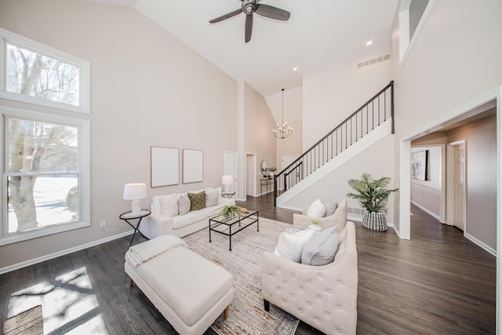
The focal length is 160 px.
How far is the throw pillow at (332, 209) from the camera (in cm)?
298.1
